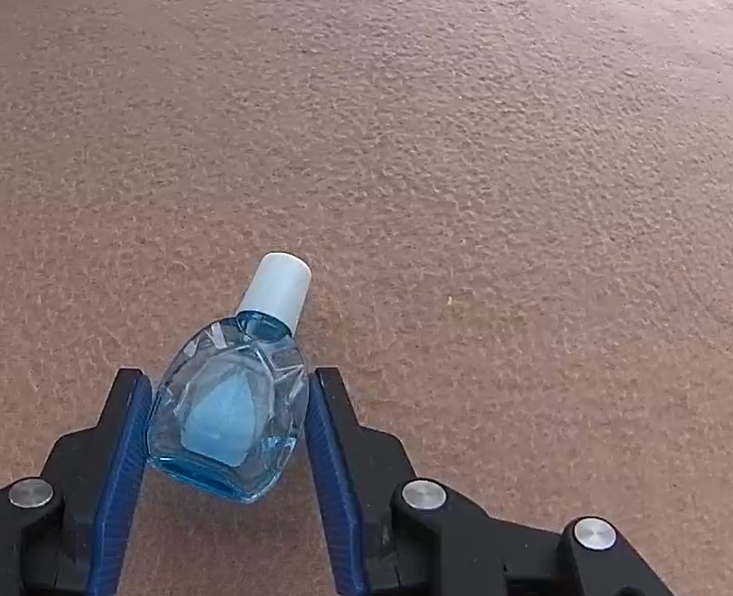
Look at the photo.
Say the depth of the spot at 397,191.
Approx. 16.8 cm.
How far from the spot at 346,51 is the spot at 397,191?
Approx. 6.2 cm.
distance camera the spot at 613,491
Approx. 14.1 cm.
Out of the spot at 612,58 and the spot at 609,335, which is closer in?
The spot at 609,335.
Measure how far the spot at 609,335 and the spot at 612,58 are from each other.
Approx. 12.8 cm.
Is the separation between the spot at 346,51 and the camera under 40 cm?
Yes.
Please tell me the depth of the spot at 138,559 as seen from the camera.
Approx. 11.5 cm.
